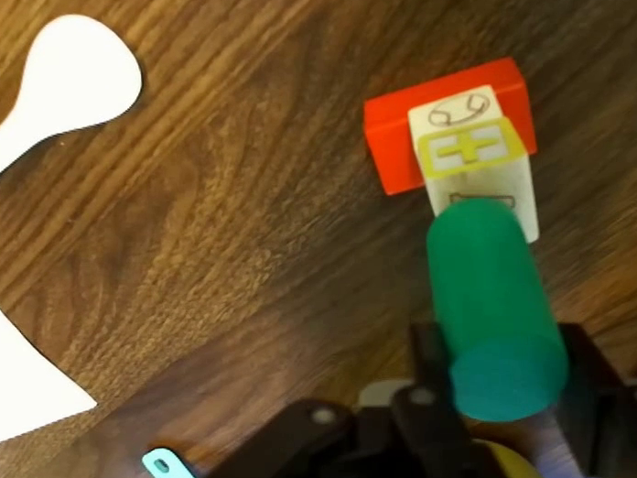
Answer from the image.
(1) From the orange block at (385, 109), how far is the green cylinder at (495, 318), in millimeters?
Solution: 128
(2) What would you say the width of the green cylinder is, in millimeters?
Solution: 27
(3) What depth does the camera see the green cylinder at, in millimeters?
Solution: 153
